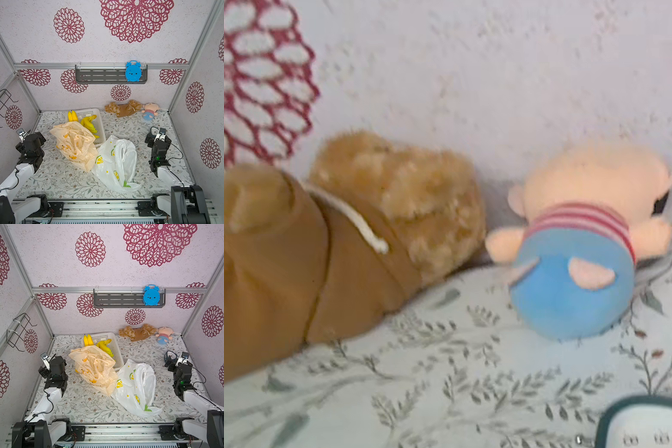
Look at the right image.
Operator: depth of the spot at (367, 40)
I need it in inches.
Robot: About 19.2 in
Operator: Tell me the distance between the camera and the spot at (248, 267). I need it in inches.
Robot: About 15.6 in
Operator: Depth check: is the spot at (655, 119) in front of the spot at (391, 182) from the camera's point of view? Answer yes or no.
Robot: No
Operator: Compute the depth of the spot at (599, 115) in camera coordinates. I need it in inches.
Robot: About 19.8 in
Operator: Could you work out the distance between the spot at (599, 115) and the spot at (248, 267) (inches)?
Robot: About 11.1 in
Operator: What is the direct line distance between the spot at (407, 94) and the spot at (367, 40) (inches)?
Robot: About 1.7 in
Operator: What distance separates the spot at (655, 119) from the spot at (570, 125) (inches)?
Robot: About 3.0 in
